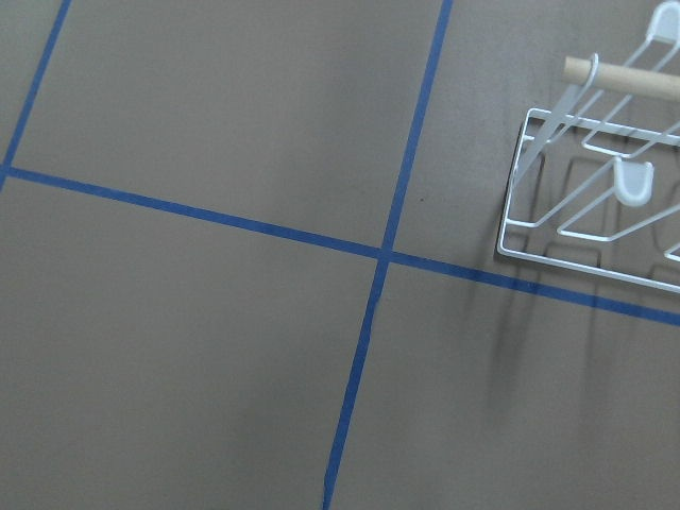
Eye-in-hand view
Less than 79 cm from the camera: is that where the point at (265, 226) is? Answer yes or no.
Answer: yes
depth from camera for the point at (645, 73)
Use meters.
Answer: ~0.260 m
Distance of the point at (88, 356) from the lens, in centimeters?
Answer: ~44.5 cm
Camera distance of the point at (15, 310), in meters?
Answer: ~0.462 m
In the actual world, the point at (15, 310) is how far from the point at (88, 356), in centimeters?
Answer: ~8.9 cm
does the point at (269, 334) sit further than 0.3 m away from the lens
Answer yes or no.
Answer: yes
